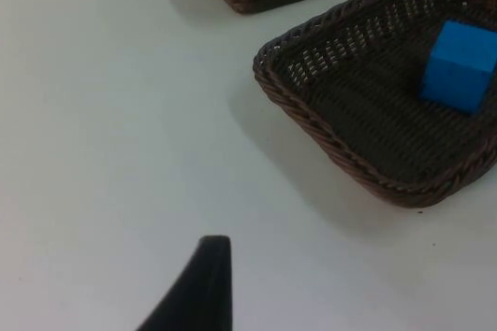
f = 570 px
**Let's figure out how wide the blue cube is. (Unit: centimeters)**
about 4.9 cm

